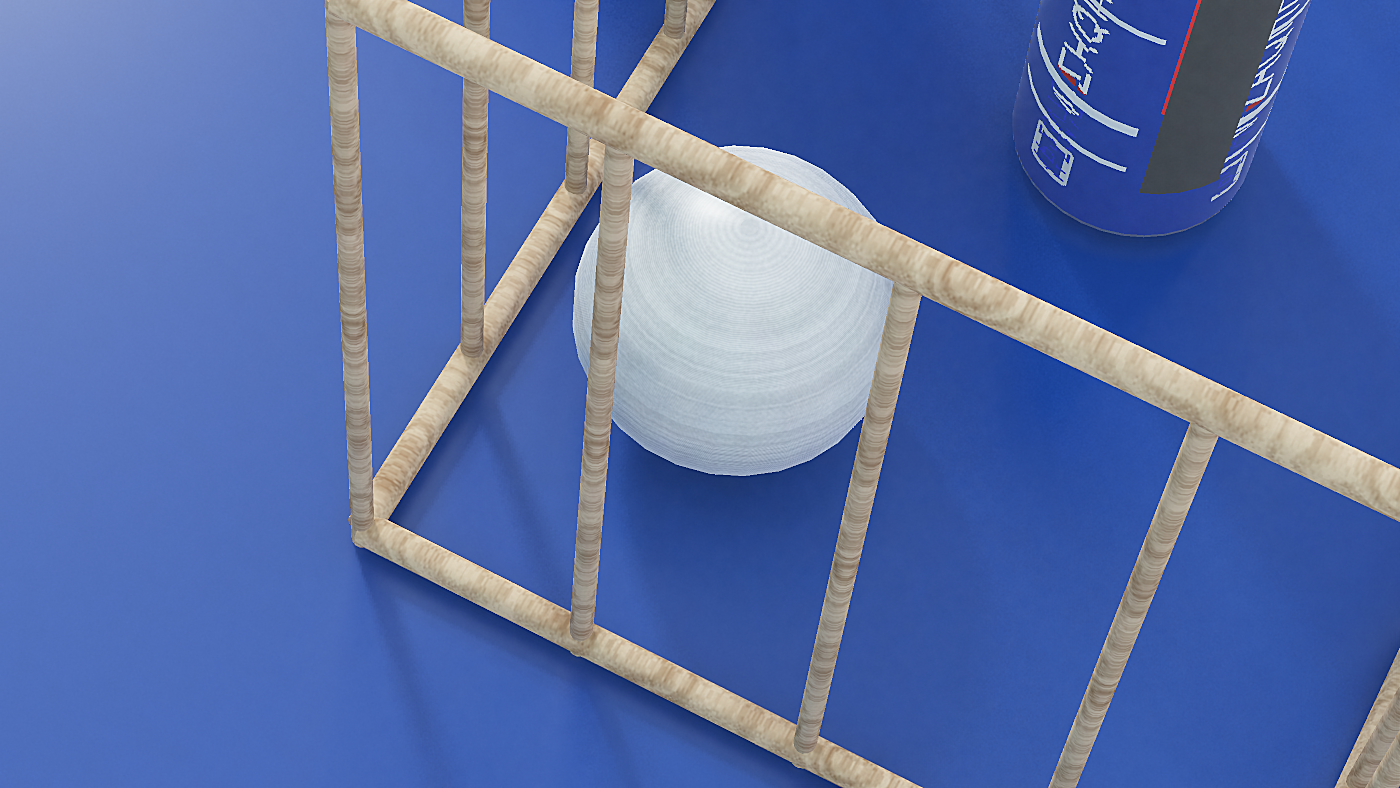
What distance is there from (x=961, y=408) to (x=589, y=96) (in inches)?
8.79

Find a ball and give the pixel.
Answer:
(736, 327)

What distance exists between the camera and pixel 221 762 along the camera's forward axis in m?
0.719

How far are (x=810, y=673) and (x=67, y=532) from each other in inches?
6.32

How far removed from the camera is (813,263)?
2.321 ft

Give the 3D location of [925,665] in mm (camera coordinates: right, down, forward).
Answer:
(46, 55, 738)

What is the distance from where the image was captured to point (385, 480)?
0.741 meters

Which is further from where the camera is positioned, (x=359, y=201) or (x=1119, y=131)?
(x=1119, y=131)

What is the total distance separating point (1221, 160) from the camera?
764mm

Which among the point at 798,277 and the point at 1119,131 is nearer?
the point at 798,277

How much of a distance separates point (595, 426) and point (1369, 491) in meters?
0.160

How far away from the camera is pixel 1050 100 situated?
2.501 feet

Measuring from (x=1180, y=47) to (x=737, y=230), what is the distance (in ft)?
0.316

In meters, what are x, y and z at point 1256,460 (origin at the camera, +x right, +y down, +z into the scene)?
(0.117, 0.014, 0.765)

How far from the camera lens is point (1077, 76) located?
0.746 m

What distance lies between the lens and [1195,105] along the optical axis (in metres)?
0.739

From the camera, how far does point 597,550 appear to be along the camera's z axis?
69.3 centimetres

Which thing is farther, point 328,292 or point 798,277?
point 328,292
